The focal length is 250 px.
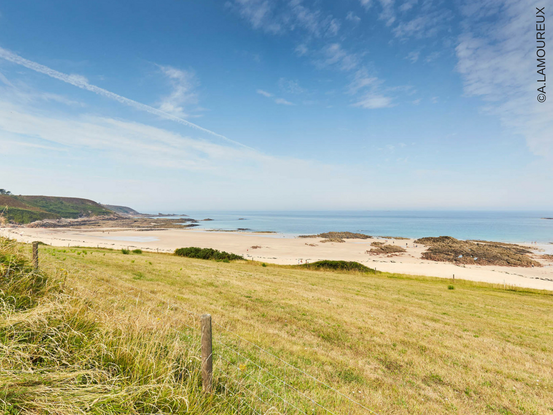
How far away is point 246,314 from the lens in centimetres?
1076

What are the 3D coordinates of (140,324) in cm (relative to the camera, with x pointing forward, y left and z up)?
(502, 274, -237)

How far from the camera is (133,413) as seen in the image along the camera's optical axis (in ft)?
10.4

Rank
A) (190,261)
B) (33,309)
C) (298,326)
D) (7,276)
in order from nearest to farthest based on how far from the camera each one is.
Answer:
(33,309)
(7,276)
(298,326)
(190,261)

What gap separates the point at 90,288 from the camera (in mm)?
7962

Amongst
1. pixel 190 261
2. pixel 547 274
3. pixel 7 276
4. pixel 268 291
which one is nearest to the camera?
pixel 7 276

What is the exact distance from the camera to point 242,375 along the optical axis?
212 inches

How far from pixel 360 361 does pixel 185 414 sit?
6.21 metres

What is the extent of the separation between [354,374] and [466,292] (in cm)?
2500

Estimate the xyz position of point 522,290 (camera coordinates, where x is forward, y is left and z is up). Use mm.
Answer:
(30130, -29832, -10118)

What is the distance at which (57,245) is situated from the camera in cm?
5152

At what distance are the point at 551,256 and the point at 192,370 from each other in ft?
282

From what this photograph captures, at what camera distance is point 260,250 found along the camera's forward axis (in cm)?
6082

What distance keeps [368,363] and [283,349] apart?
271cm

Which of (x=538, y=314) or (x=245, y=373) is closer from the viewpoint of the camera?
(x=245, y=373)

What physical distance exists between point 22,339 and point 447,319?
17587 millimetres

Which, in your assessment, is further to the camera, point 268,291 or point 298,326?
point 268,291

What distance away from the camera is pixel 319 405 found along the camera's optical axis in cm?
480

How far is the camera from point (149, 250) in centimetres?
5070

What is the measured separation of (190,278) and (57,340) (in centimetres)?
1287

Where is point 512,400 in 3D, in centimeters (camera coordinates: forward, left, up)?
(667, -632, -520)

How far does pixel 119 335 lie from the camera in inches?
182

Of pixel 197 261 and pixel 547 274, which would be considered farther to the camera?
pixel 547 274
